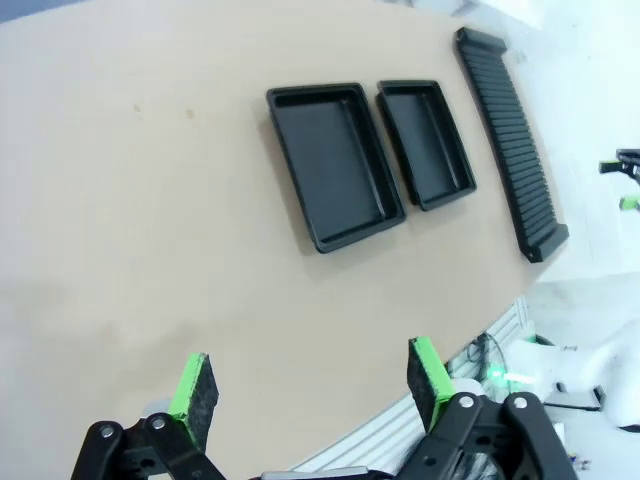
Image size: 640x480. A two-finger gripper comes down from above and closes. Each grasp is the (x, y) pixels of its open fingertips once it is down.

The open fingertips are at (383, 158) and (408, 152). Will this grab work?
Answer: Yes

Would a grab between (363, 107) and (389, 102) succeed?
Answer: No

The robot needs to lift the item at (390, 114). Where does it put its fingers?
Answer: [[417, 73], [420, 107]]

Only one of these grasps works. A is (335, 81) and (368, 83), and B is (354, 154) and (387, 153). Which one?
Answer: B

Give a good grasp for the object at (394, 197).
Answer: [[333, 116], [336, 76]]

